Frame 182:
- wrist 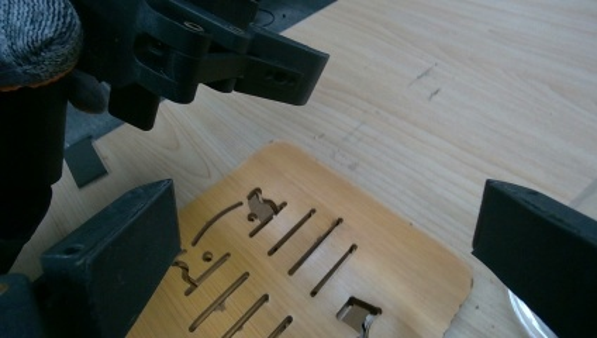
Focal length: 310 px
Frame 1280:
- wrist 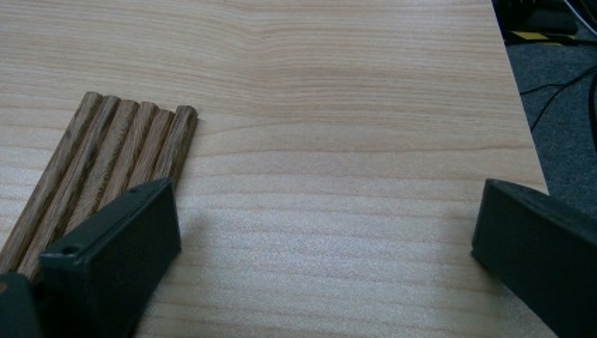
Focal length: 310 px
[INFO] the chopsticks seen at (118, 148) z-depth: 0.106m.
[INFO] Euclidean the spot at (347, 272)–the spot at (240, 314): 0.034m.
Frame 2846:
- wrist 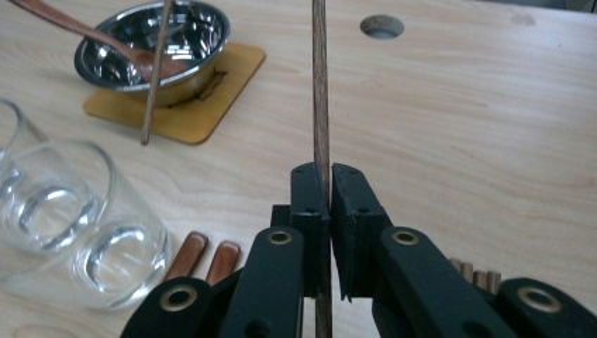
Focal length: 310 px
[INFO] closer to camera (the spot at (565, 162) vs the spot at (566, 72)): The spot at (565, 162).
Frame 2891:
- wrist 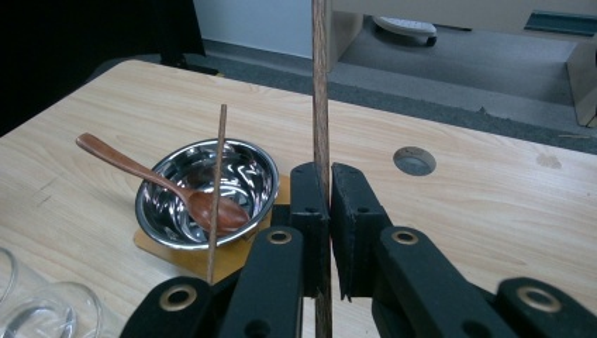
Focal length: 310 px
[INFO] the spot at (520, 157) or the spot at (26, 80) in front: The spot at (520, 157).
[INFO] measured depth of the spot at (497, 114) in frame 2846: 0.262m.
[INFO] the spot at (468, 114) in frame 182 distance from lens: 0.227m.
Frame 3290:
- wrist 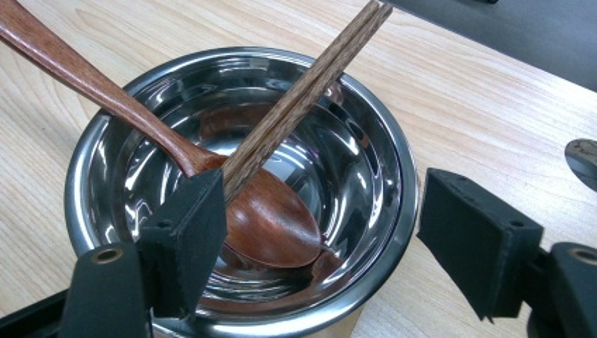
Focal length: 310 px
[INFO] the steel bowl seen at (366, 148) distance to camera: 0.144m.
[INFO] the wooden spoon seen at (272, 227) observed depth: 0.138m.
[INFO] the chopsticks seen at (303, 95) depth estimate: 0.135m.
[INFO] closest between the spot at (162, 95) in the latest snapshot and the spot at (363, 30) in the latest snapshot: The spot at (162, 95) in the latest snapshot.
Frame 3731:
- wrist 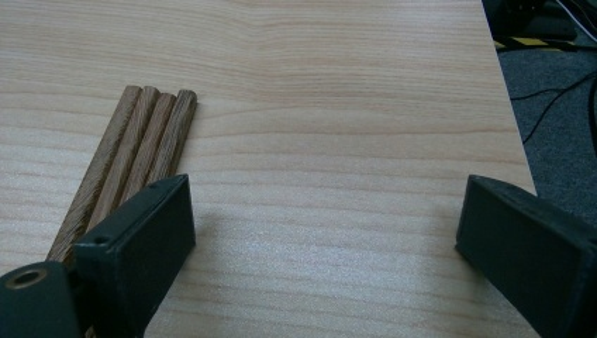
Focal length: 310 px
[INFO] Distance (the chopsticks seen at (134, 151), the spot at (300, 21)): 0.098m.
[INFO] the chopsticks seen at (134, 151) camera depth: 0.108m.
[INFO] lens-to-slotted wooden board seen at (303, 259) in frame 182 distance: 0.154m.
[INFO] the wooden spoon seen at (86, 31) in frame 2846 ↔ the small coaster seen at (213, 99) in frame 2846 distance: 0.124m.
